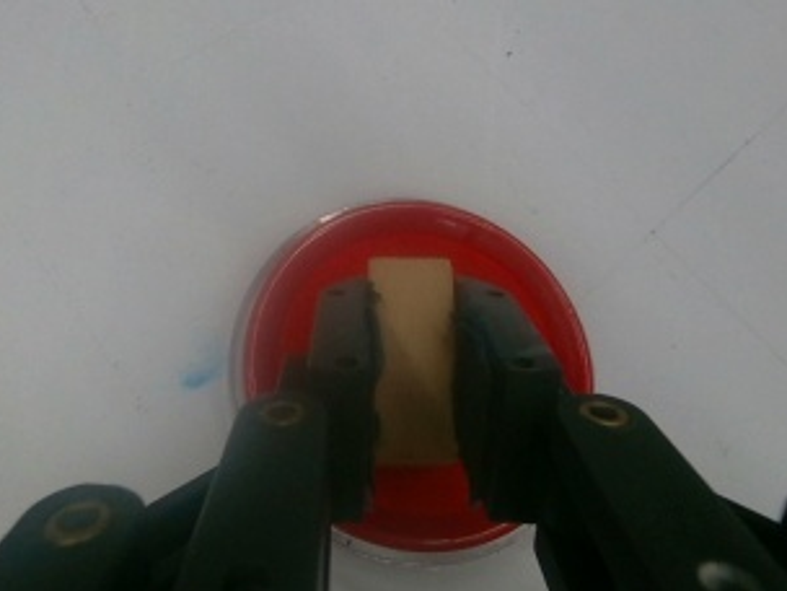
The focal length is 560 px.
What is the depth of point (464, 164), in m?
0.156
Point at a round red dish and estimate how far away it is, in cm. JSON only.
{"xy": [423, 519], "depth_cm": 11.1}
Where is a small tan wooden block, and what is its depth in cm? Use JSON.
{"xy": [412, 281], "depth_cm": 10.1}
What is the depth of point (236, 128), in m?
0.148
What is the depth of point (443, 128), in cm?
15.9
